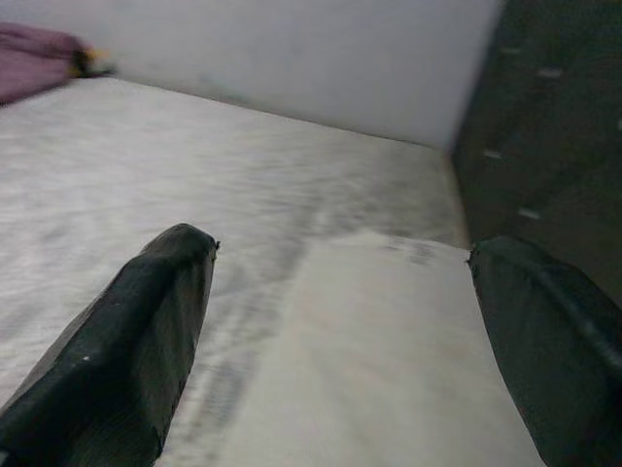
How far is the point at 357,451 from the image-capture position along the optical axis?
28.2 centimetres

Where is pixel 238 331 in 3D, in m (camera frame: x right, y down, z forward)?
(-0.102, 0.142, 0.549)

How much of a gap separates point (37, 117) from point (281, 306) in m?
0.884

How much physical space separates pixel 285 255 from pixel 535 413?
0.632 m

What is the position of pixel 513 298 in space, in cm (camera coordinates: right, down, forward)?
(4.2, 1.4, 8.2)

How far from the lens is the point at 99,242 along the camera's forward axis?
25.94 inches

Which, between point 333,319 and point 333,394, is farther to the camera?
point 333,319

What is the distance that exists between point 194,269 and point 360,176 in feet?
3.066

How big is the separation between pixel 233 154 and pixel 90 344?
98.2 cm

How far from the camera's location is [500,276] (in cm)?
8.8

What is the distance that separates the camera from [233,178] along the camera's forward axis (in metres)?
0.899

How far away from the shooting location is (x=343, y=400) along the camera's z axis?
31.7 centimetres

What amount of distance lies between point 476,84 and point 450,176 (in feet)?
0.834

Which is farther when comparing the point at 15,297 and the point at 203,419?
the point at 15,297

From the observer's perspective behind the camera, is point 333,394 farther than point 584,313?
Yes

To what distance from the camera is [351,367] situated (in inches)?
13.58

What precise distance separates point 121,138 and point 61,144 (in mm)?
131

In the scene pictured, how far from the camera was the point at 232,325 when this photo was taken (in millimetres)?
557

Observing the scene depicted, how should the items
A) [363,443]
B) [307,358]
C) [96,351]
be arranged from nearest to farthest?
[96,351], [363,443], [307,358]

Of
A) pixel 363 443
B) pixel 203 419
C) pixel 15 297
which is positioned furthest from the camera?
pixel 15 297

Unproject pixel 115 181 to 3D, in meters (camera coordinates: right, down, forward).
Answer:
(-0.414, -0.101, 0.827)

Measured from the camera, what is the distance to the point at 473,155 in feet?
2.992

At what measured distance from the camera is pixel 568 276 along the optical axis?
7.4 cm
